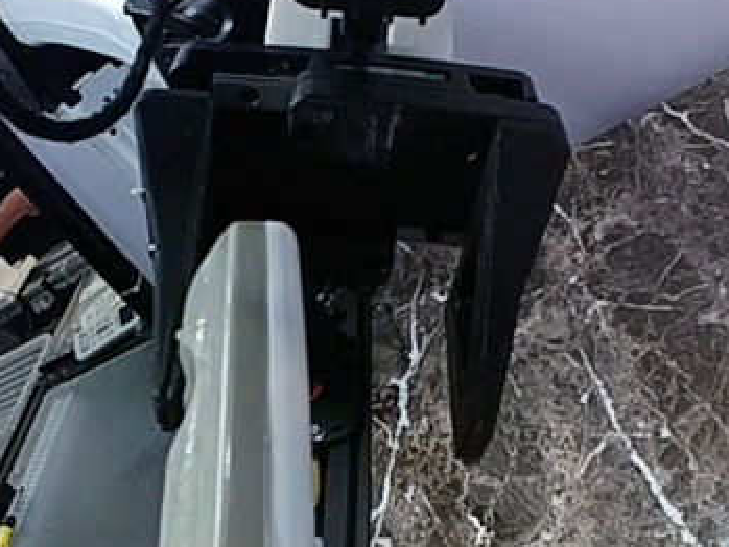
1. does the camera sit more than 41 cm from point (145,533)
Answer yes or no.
yes
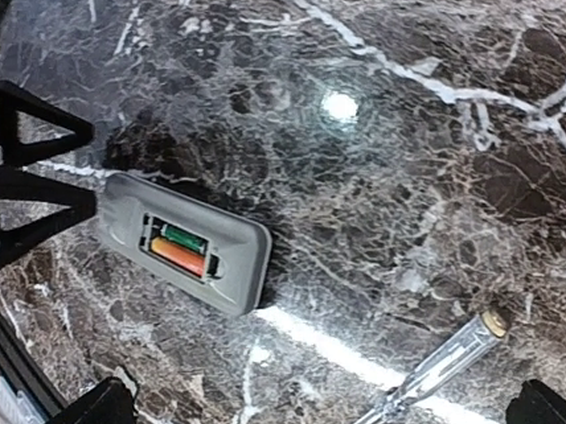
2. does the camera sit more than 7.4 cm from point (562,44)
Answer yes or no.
yes
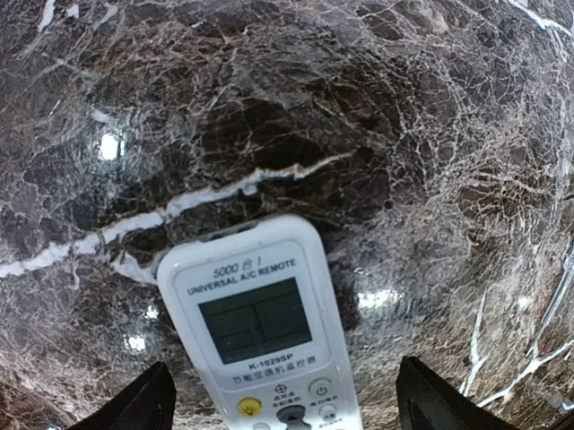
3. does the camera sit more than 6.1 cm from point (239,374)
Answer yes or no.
yes
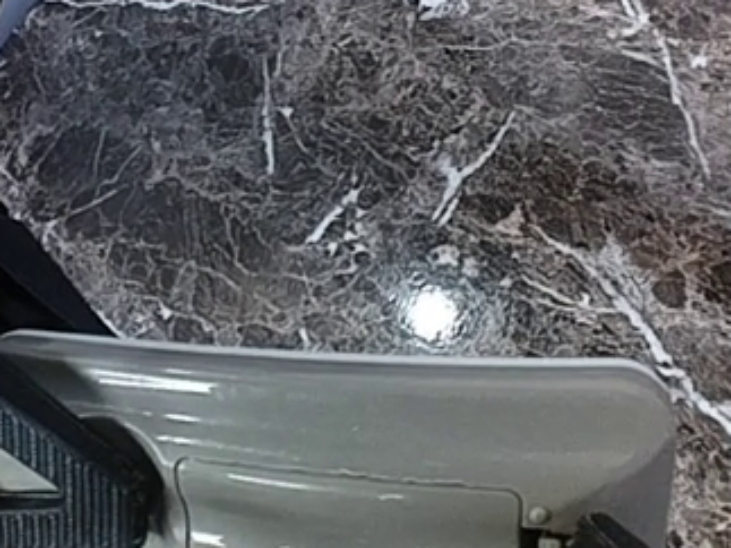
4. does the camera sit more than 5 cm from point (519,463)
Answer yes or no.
yes
